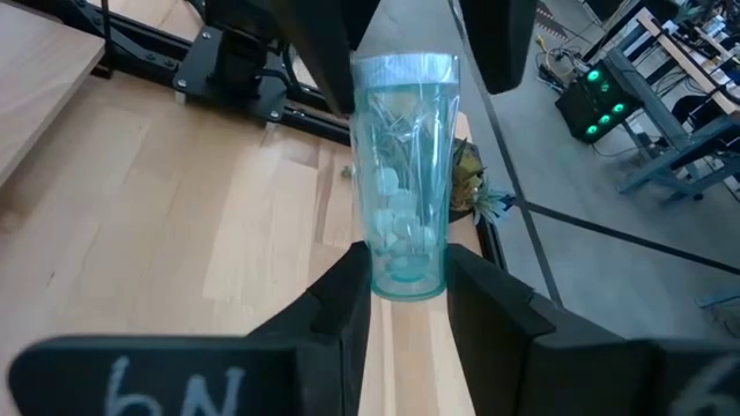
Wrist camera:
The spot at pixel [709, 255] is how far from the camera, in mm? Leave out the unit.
3050

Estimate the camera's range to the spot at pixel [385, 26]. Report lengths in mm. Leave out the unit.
2819

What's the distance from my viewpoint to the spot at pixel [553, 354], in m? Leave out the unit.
0.054

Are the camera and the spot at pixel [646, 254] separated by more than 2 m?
Yep.

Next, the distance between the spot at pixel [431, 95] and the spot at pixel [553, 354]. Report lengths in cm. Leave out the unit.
6.0

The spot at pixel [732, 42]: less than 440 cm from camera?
Yep.

